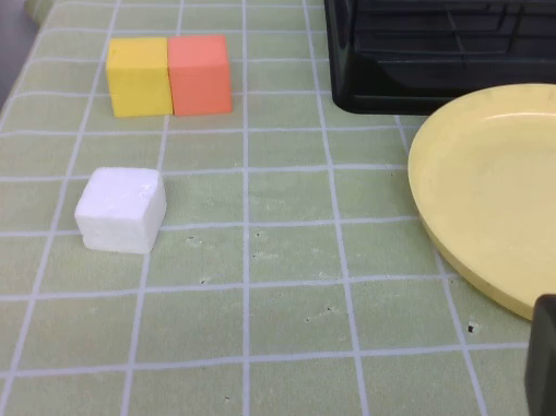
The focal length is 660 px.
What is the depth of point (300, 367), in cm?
28.8
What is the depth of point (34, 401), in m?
0.274
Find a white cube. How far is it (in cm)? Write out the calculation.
Location: (121, 209)
Opposite edges: (77, 205), (164, 213)
Size in pixels = sqrt((164 - 77)**2 + (213 - 205)**2) = 87 px
Physical size ~ 4.2 cm
Depth = focal length * physical size / size in pixels = 660 * 4.2 / 87 = 31.9 cm
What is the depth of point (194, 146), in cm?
40.0
